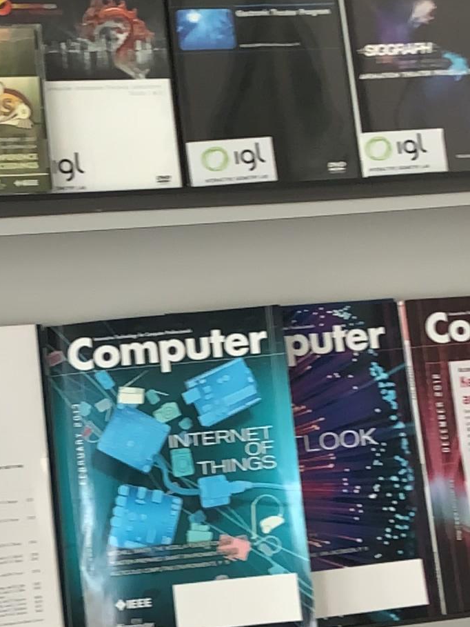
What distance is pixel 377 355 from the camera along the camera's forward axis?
98cm

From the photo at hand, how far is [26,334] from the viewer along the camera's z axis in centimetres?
90

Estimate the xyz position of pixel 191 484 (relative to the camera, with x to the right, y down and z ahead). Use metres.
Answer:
(-0.04, 0.14, 0.90)

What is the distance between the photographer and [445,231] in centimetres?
104

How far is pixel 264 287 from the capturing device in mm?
984

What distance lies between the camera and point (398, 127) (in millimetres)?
868

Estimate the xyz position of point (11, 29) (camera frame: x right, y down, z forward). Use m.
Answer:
(-0.16, -0.21, 0.80)

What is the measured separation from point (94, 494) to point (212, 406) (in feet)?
0.40

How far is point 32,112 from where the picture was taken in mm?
792

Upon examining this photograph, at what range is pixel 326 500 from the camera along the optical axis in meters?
0.94

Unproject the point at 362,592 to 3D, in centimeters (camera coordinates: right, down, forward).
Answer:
(11, 23, 93)

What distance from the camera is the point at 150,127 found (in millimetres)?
817

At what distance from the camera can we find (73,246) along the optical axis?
0.95m
